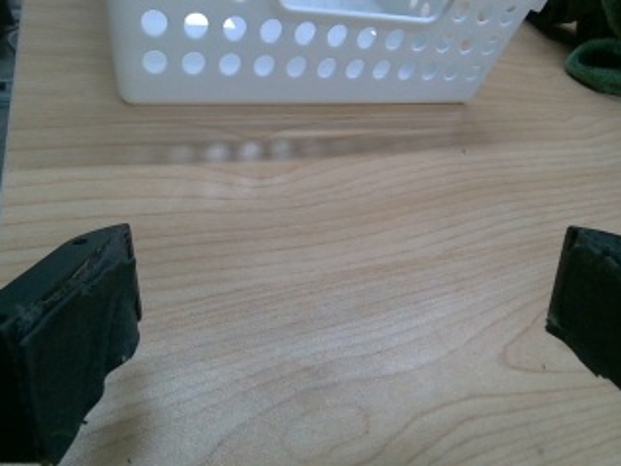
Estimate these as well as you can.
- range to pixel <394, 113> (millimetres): 224
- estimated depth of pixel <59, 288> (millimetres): 63
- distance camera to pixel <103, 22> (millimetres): 214
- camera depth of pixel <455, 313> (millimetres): 148
